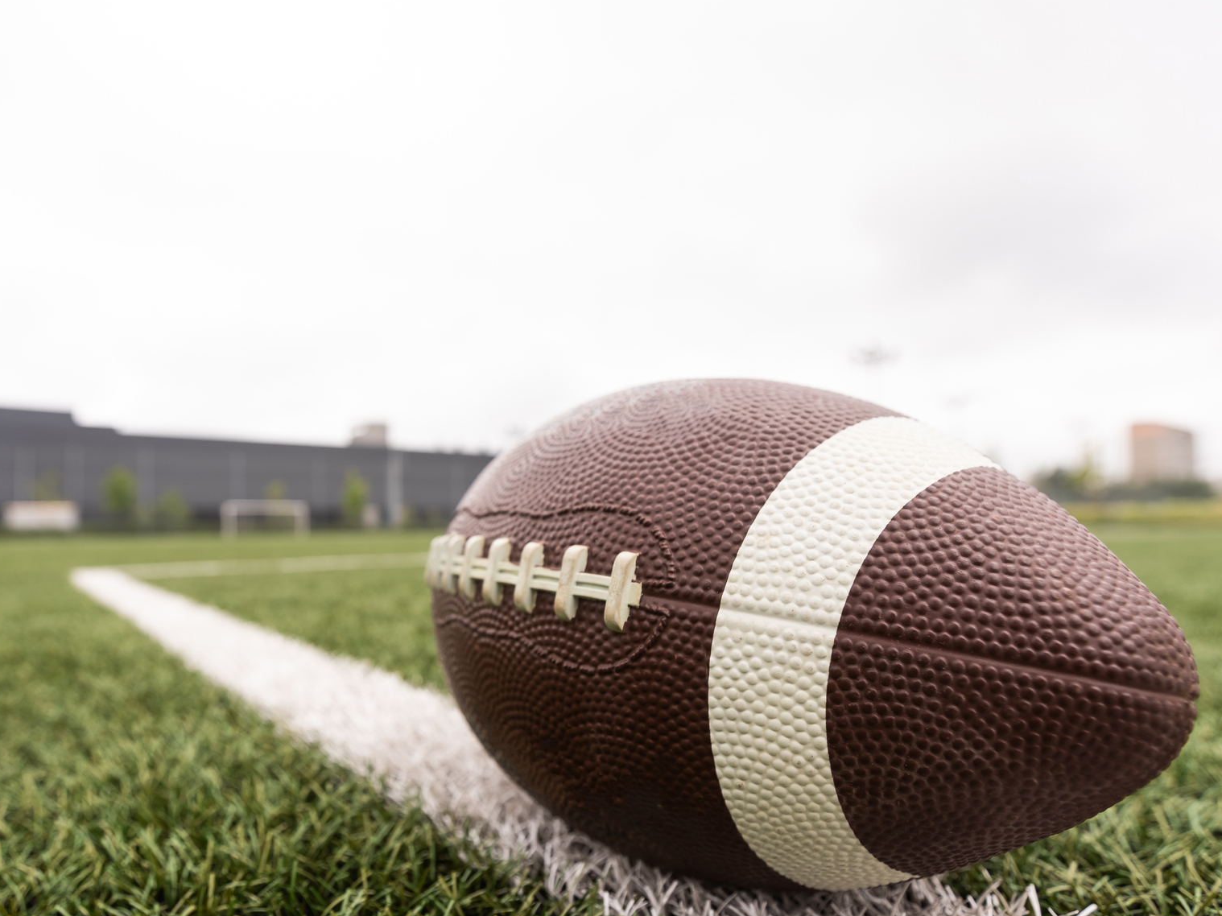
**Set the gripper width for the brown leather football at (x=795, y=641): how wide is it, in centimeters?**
13.8cm

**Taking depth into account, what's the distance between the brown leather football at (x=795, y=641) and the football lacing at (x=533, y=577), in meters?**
Estimated: 0.082m.

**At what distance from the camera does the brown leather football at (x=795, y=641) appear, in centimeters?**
Roughly 24.2cm.

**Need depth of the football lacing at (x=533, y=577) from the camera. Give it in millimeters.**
Somewhere near 287mm.

